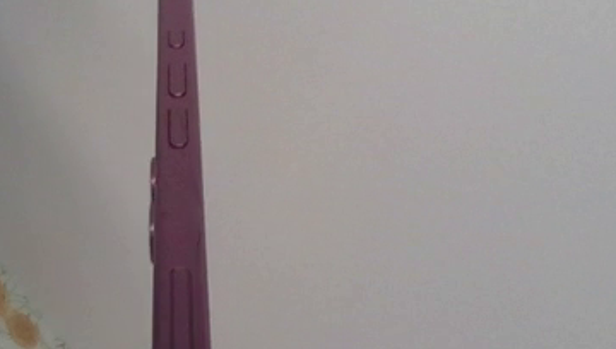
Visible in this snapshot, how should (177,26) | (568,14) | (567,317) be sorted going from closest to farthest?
(177,26)
(568,14)
(567,317)

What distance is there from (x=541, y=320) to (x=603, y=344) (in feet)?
0.125

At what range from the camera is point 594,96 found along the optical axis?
1.407ft

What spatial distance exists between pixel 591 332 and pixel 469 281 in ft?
0.254

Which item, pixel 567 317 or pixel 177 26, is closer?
pixel 177 26

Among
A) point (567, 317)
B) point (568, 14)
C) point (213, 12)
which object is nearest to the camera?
point (568, 14)

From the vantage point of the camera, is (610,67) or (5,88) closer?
(610,67)

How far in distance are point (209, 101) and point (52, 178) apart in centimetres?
13.2

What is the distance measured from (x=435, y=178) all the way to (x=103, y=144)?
0.215 m

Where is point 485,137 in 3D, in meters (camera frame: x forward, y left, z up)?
(0.446, -0.098, 0.020)

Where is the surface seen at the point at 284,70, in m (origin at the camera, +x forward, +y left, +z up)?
(0.450, 0.016, 0.062)

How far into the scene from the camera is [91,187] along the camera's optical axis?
49.6 cm

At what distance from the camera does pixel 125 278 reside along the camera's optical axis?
51.8cm

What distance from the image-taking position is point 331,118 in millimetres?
455

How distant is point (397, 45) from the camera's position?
43.5 cm

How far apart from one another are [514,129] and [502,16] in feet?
0.210

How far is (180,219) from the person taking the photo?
0.351 feet

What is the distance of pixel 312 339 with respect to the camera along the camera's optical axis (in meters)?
0.511

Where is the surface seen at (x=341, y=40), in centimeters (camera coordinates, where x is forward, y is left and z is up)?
(43.8, -1.7, 7.7)

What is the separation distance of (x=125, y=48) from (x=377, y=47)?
0.508 ft

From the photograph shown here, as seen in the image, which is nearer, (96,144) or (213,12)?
(213,12)

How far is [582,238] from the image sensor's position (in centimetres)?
45.8

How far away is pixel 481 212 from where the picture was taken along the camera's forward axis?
46.2 cm
